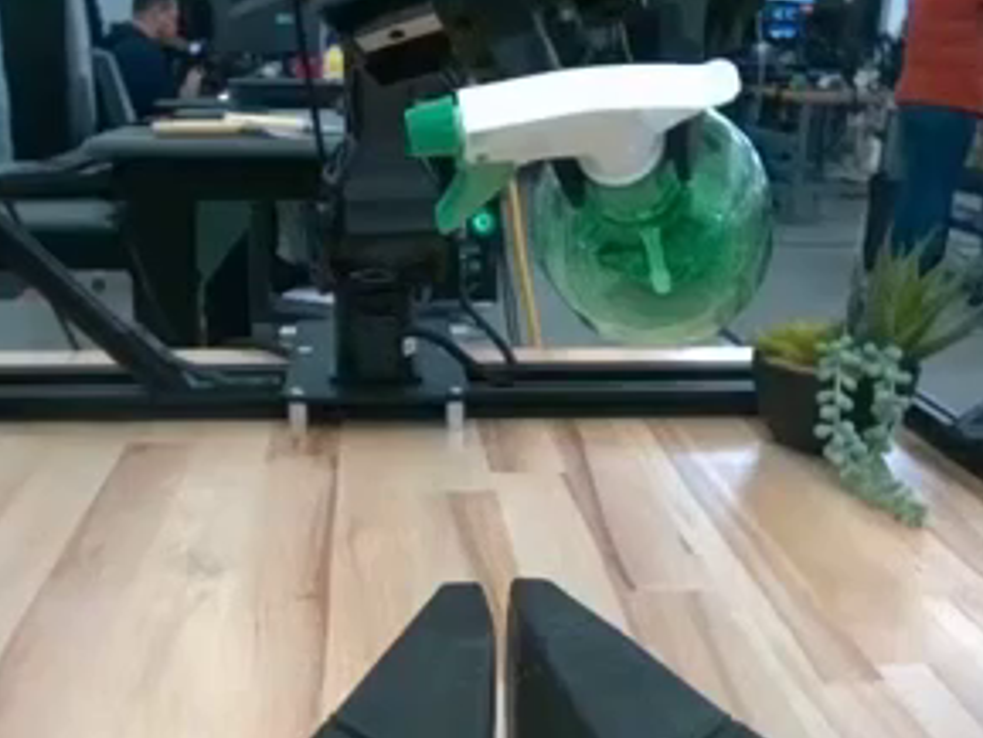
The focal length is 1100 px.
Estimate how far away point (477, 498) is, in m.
0.635
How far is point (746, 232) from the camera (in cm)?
37.3
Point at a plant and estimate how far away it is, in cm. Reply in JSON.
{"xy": [855, 362], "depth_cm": 65.3}
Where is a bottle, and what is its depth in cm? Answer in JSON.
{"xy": [651, 246], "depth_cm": 36.8}
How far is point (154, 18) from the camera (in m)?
4.819
